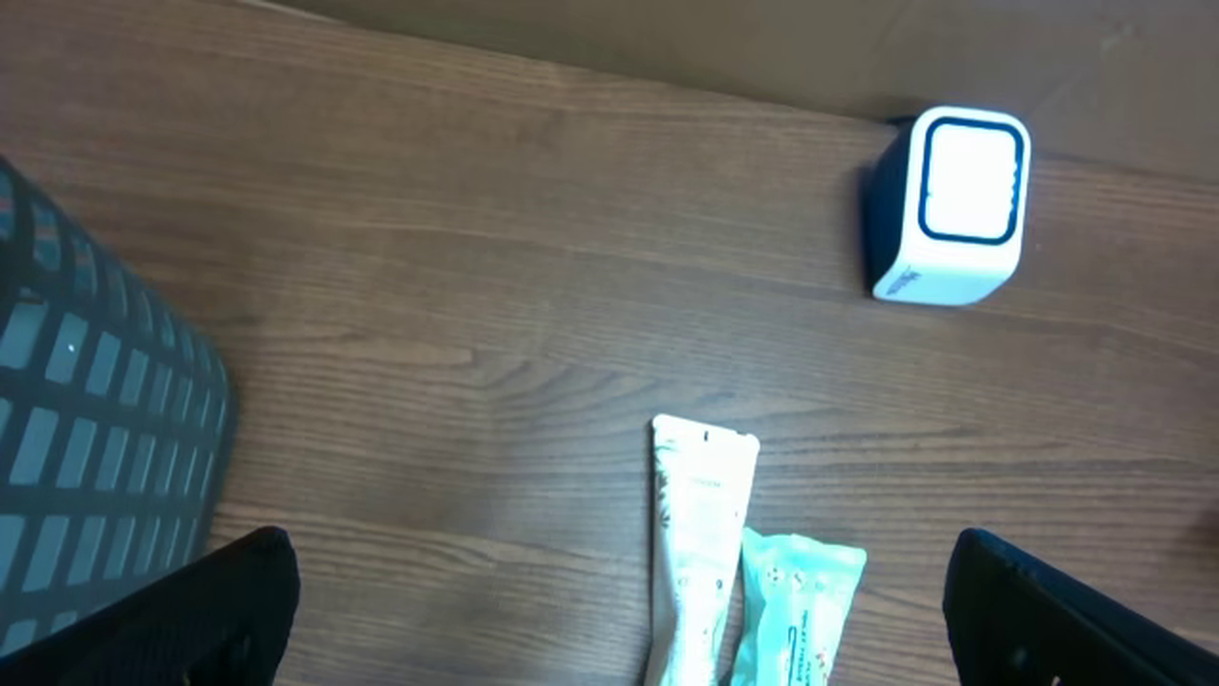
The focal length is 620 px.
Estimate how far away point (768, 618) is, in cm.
37.3
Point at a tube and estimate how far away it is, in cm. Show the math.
Location: (705, 454)
Endpoints: (653, 550), (738, 553)
Apparent span = √((738 − 653)² + (553 − 550)²) = 85 px
Physical span ≈ 5.4 cm
Distance from the camera = focal length × physical span / apparent span = 620 × 5.4 / 85 = 39.4 cm
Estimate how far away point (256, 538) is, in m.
0.084
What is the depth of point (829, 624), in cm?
37.6
